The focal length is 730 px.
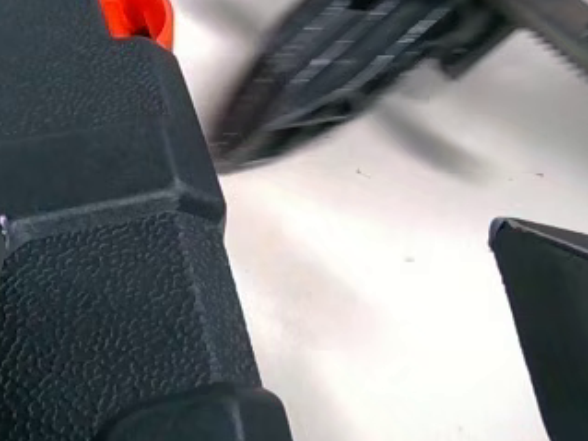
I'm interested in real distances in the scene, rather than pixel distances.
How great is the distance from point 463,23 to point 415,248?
56mm

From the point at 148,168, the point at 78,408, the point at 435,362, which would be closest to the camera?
the point at 78,408

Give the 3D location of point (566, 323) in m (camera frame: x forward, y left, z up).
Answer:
(0.090, -0.031, -0.012)

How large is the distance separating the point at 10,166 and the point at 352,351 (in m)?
0.085

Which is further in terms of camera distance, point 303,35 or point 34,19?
point 303,35

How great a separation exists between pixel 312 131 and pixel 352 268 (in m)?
0.037

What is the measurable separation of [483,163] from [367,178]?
35mm

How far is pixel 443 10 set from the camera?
0.175 m

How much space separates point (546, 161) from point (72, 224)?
147mm

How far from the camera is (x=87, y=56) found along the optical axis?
117 millimetres

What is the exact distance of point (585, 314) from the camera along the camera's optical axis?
0.086m

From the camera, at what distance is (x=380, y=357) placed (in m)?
0.159

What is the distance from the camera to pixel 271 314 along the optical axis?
0.158 metres

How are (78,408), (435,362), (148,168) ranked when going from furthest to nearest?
(435,362) → (148,168) → (78,408)

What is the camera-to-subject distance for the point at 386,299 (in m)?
0.168

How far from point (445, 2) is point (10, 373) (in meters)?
0.132

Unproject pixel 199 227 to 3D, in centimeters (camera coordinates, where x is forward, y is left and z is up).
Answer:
(10.8, 1.4, -0.1)

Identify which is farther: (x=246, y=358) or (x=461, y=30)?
(x=461, y=30)

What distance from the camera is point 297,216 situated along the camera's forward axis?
174 mm

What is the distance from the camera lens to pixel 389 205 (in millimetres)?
184

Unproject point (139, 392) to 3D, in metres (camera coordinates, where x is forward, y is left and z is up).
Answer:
(0.091, 0.019, -0.022)

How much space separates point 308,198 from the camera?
0.584ft

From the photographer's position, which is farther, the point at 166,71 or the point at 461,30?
the point at 461,30
